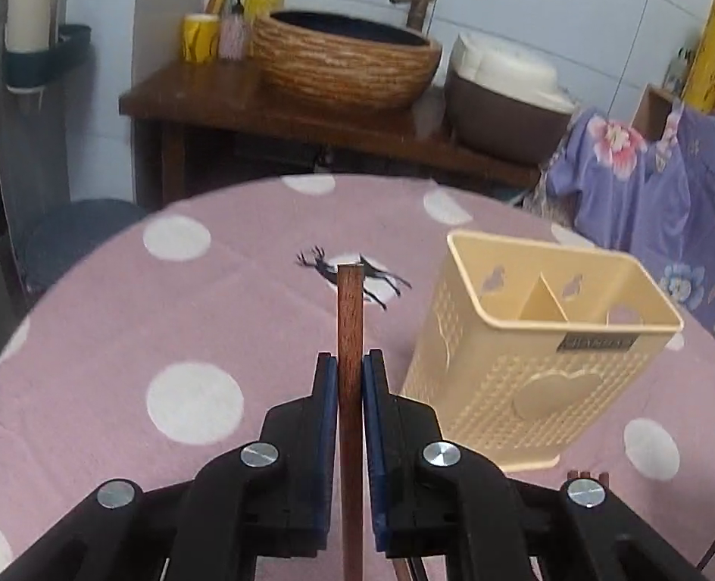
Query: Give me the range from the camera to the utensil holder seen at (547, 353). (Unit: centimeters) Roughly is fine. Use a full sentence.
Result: The utensil holder seen at (547, 353) is at a depth of 21 cm.
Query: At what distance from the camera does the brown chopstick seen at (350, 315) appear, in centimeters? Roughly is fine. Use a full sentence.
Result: Looking through the camera, the brown chopstick seen at (350, 315) is about 11 cm away.
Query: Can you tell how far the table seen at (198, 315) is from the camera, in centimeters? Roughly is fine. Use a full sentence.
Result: The table seen at (198, 315) sits 37 cm from the camera.
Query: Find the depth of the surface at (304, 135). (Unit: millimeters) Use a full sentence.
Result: Relative to the camera, the surface at (304, 135) sits at a depth of 763 mm.
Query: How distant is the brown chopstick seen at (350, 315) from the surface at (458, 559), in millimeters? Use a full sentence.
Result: The segment joining the surface at (458, 559) and the brown chopstick seen at (350, 315) has a length of 68 mm.
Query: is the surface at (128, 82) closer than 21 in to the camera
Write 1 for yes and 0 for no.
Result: 0
